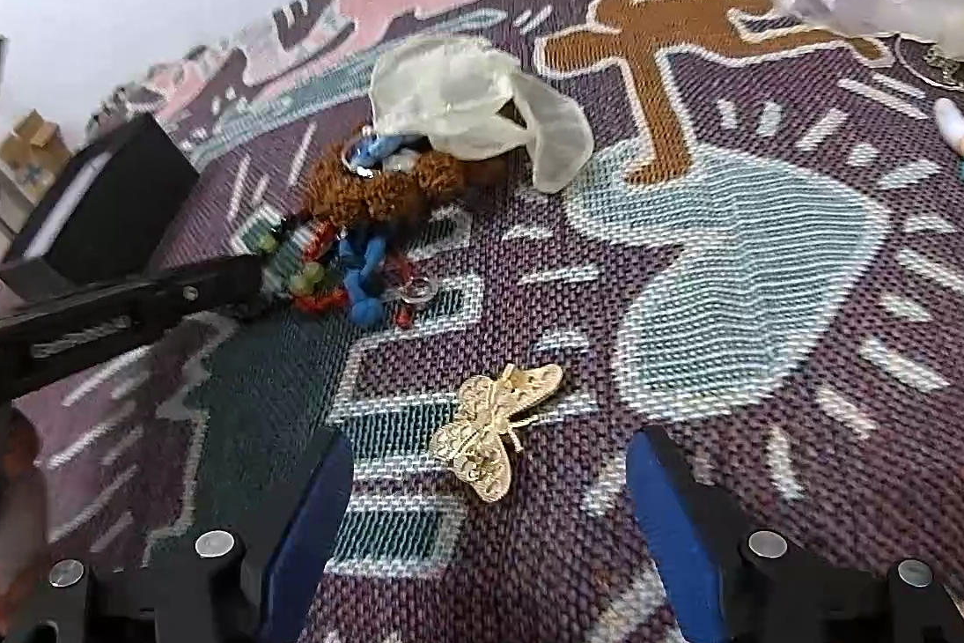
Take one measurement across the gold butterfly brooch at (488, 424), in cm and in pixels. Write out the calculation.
True span ≈ 3.6 cm
Endpoints: (462, 479), (516, 367)
Apparent span = √((516 - 462)² + (479 - 367)²) = 124 px
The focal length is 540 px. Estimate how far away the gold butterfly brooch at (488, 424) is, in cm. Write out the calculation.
Depth = focal length · true span / apparent span = 540 · 3.6 / 124 = 15.7 cm
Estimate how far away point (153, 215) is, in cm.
28.2
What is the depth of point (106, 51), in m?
1.588
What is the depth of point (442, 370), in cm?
16.6
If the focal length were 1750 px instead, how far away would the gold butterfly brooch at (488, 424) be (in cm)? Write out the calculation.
Depth = focal length · true span / apparent span = 1750 · 3.6 / 124 = 50.8 cm
